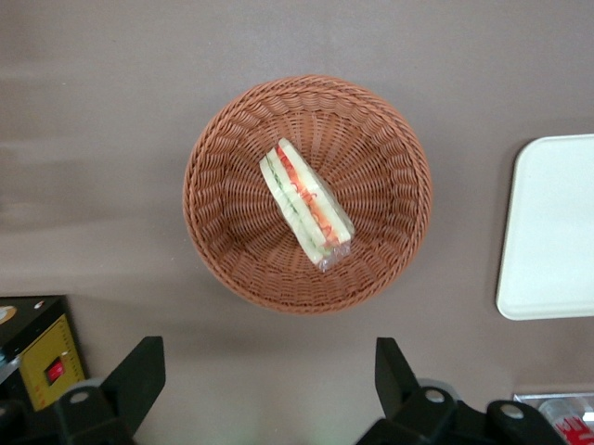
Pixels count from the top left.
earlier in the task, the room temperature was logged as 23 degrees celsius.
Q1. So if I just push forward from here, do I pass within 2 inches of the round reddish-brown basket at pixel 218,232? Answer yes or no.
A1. No.

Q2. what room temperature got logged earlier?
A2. the room temperature was logged as 23 degrees celsius.

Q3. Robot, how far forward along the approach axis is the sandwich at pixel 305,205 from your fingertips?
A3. 9.0 inches or so.

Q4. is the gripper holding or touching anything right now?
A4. no, the gripper isn't holding or touching anything.

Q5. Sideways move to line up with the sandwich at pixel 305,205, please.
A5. Something like 0.8 inches right.

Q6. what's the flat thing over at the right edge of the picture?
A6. a white tray

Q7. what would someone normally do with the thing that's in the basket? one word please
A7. eat

